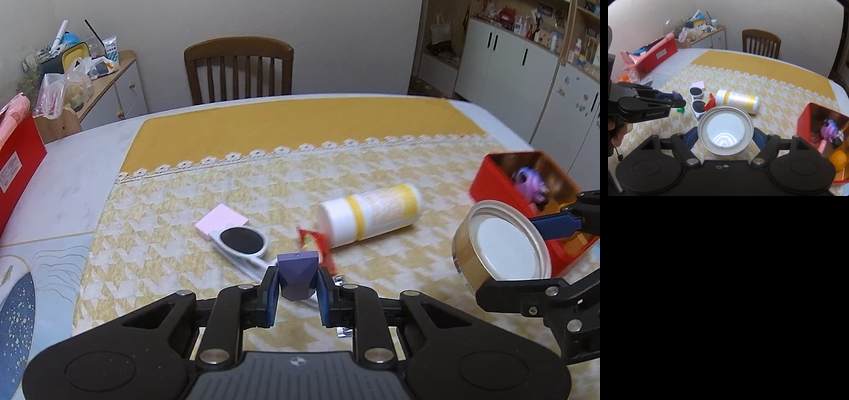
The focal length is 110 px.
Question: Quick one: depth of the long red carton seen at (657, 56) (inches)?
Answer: 21.4

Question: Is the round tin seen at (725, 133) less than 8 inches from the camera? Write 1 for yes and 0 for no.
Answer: 1

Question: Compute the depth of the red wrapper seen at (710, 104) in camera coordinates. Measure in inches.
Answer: 11.3

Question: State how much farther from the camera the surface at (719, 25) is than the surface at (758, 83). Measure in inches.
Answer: 25.8

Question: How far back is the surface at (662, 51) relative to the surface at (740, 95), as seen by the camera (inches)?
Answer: 11.6

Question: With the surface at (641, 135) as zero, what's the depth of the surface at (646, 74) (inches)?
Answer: 10.4

